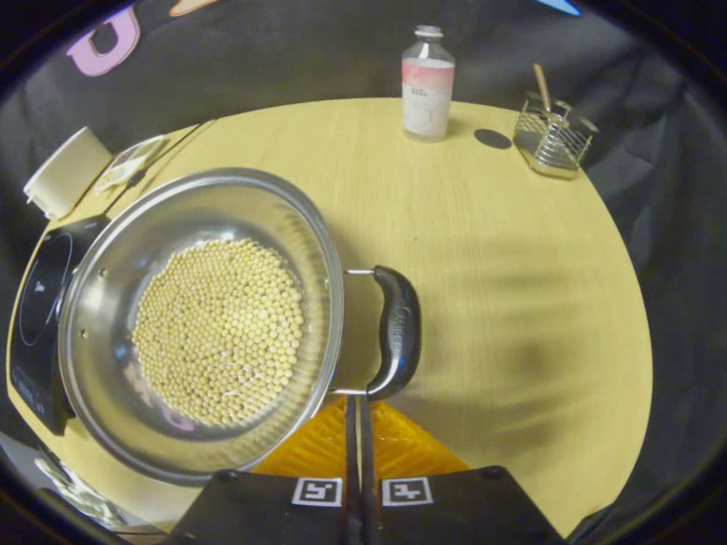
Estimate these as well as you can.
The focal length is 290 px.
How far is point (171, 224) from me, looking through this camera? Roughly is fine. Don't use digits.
Twenty-three centimetres
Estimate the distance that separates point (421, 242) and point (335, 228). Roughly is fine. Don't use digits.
Eight centimetres
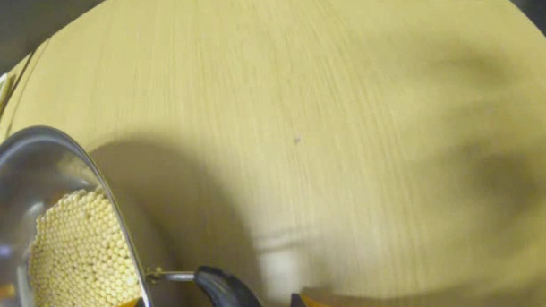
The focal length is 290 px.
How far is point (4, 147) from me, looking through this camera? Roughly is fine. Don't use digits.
Fifteen centimetres
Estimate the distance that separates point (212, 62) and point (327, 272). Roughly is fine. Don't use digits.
Nineteen centimetres
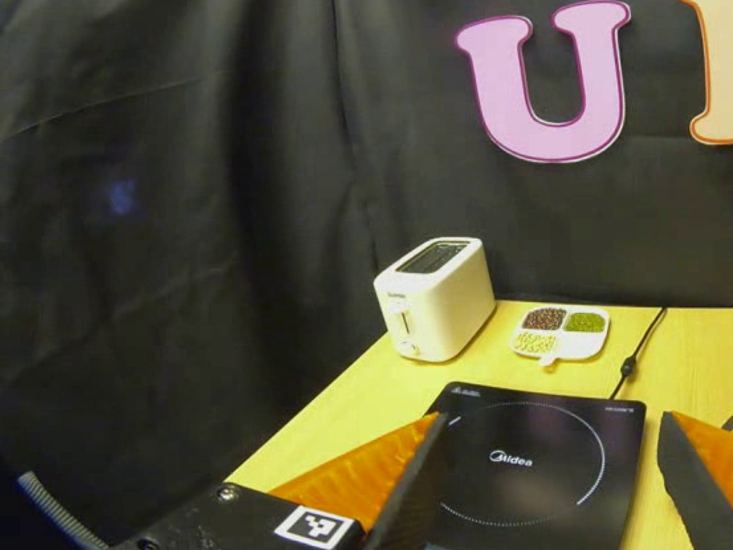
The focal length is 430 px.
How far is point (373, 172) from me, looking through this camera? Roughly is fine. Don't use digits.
Eighty-five centimetres
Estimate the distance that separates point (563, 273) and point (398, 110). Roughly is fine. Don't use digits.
Forty-six centimetres
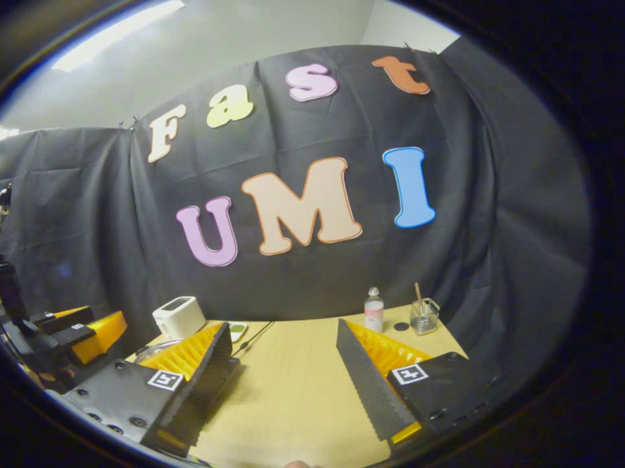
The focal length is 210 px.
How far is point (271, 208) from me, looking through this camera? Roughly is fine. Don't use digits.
Seventy centimetres
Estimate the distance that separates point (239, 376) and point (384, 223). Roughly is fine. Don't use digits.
Seventy-one centimetres
